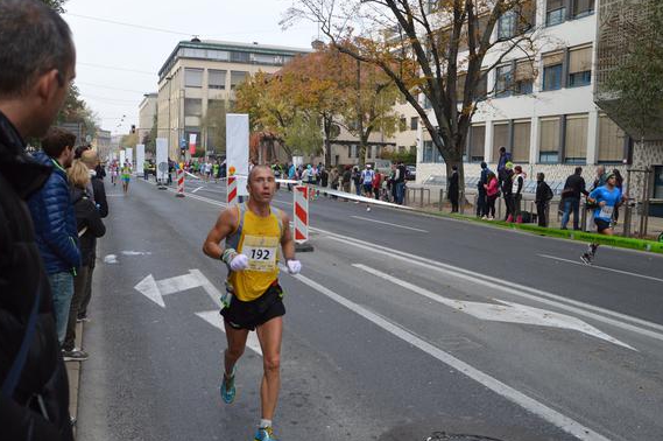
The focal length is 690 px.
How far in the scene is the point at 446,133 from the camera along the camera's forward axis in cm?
2727

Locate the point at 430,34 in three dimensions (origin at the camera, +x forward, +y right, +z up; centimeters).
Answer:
(2608, 372, 700)

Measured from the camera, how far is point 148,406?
16.2 feet

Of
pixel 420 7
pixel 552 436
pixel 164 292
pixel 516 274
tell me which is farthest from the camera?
pixel 420 7

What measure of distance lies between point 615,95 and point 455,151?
6207mm

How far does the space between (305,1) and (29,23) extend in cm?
2557

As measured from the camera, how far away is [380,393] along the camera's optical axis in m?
5.27

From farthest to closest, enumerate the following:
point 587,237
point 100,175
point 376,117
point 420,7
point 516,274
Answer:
point 376,117 → point 420,7 → point 587,237 → point 100,175 → point 516,274

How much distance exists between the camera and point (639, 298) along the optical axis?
9722mm

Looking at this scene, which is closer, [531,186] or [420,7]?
[420,7]

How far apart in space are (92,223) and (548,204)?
18305 mm

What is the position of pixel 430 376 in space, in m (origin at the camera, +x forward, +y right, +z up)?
(5.72, 0.82, -1.29)

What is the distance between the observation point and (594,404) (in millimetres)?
5156

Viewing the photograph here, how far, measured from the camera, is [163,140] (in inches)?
1631

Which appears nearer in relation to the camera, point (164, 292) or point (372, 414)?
point (372, 414)

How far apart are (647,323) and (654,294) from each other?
229 cm

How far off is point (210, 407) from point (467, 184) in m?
37.5

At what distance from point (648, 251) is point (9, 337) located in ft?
54.4

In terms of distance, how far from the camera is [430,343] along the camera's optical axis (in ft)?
22.1

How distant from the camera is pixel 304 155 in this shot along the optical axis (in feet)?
227

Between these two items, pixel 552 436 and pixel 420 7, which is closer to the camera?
pixel 552 436

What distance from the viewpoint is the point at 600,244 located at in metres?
16.8

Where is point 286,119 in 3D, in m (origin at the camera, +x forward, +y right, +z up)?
(58.42, -3.88, 8.58)
